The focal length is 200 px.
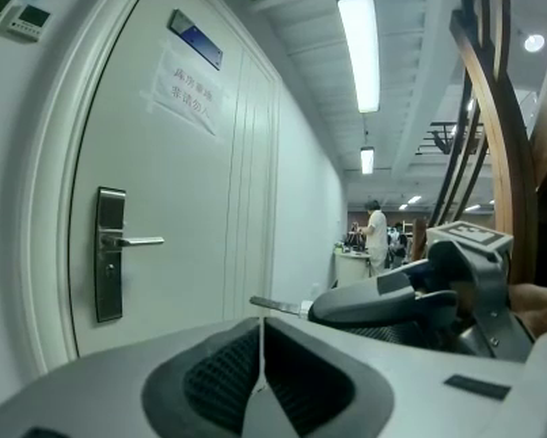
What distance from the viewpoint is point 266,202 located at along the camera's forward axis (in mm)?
1136

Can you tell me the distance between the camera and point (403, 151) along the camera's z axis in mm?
2751

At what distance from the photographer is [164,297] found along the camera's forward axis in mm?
555

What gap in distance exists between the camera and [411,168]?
3.765 metres

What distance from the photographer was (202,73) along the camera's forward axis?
2.146 ft

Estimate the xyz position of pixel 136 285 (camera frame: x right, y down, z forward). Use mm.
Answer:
(-368, 181, 471)

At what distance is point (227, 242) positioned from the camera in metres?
0.841

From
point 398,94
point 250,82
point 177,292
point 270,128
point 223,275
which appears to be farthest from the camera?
point 398,94

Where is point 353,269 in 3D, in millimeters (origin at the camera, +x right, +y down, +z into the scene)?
(1193, 743, 2909)

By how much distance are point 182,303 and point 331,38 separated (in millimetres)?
1969

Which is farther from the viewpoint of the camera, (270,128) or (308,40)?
(308,40)

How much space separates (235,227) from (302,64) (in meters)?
1.649

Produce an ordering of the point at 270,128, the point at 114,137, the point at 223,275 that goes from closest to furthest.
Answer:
the point at 114,137 < the point at 223,275 < the point at 270,128

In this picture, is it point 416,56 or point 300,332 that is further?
point 416,56

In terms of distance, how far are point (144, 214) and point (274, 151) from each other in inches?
34.18

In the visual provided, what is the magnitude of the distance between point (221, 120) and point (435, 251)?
84.1 centimetres

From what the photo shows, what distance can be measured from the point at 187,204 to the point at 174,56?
0.511 metres

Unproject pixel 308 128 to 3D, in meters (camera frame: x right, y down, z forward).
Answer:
(0.356, -0.901, 1.926)

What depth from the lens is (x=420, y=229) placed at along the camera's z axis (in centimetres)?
230.5

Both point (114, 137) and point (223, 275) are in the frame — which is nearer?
point (114, 137)

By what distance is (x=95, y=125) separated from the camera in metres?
0.359

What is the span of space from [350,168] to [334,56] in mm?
2688

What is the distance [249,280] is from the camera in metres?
0.997
